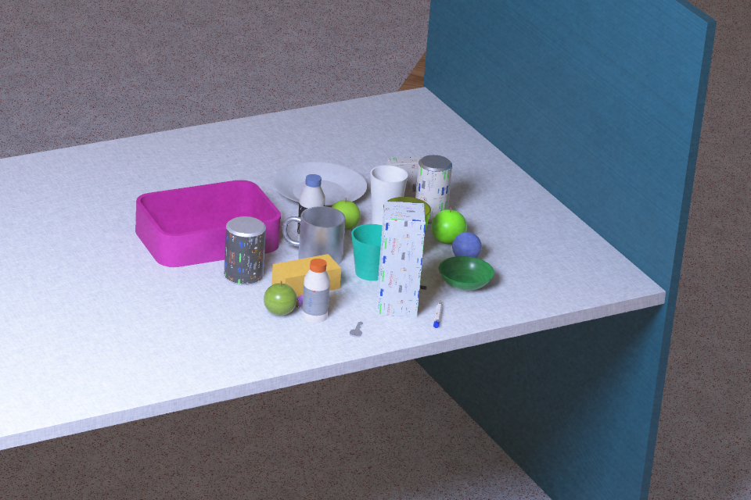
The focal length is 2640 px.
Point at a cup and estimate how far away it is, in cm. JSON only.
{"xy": [367, 251], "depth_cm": 491.9}
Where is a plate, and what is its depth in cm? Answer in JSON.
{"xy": [331, 185], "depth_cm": 527.7}
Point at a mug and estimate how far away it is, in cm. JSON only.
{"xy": [318, 233], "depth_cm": 495.1}
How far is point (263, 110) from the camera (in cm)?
706.6
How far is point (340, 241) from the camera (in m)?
4.981
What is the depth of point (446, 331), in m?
4.816
